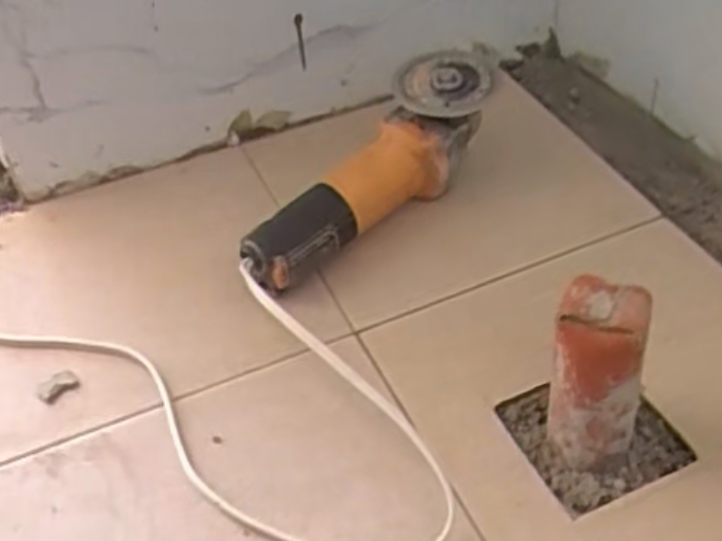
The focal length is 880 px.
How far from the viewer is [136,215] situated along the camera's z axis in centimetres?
82.0

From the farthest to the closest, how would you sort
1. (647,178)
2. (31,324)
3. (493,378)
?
(647,178)
(31,324)
(493,378)

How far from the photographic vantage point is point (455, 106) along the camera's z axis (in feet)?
2.407

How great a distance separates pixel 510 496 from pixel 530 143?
33.2 centimetres

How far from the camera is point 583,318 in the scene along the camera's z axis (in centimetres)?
51.7

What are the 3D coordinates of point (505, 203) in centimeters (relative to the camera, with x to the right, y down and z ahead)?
(12.8, -5.9, 77.6)

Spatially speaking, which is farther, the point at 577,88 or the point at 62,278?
the point at 577,88

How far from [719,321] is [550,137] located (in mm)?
222

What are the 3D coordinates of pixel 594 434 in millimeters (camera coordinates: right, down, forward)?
(150, 106, 559)

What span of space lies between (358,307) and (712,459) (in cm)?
28.5

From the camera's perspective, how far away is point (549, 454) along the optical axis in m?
0.593

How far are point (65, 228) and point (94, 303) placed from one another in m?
0.112

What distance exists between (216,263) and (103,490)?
220 mm

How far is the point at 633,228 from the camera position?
0.748 metres

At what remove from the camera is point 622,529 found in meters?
0.553

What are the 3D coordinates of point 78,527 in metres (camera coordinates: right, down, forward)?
(-0.184, 0.168, 0.584)

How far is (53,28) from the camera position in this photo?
71.9 centimetres

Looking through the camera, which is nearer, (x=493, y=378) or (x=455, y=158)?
(x=493, y=378)

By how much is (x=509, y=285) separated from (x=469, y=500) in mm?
205

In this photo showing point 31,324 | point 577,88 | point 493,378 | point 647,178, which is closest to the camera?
point 493,378

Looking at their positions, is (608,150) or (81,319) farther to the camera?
(608,150)

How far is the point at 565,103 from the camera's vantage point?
35.97 inches

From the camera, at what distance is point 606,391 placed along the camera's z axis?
0.533 m
